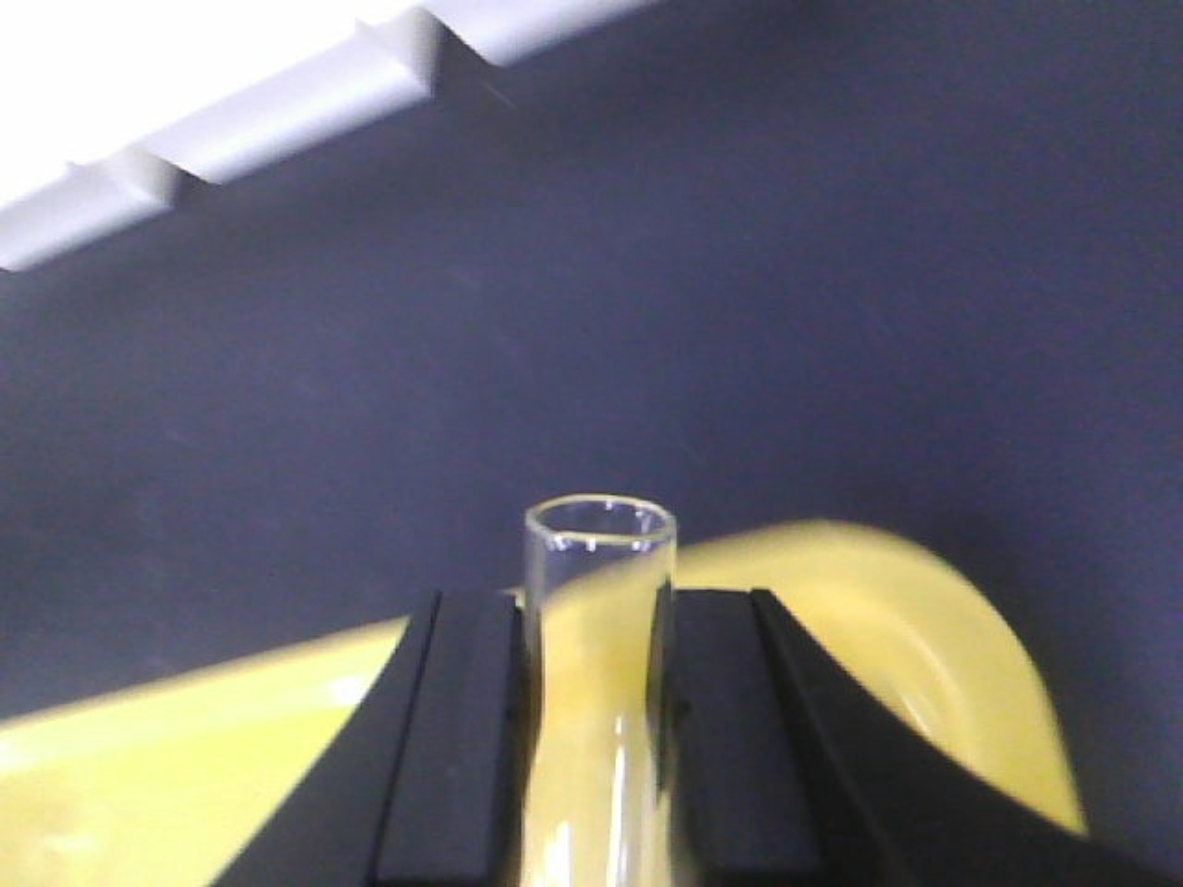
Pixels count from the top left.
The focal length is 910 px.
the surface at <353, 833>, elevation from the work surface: 13.6 centimetres
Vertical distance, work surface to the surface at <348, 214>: 0.0 centimetres
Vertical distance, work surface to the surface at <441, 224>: 0.0 centimetres
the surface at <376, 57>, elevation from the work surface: 2.3 centimetres
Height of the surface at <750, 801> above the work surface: 11.2 centimetres
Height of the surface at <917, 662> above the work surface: 2.9 centimetres
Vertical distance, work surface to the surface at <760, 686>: 10.0 centimetres
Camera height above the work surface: 19.5 centimetres
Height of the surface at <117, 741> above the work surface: 2.3 centimetres
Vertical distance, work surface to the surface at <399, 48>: 2.2 centimetres
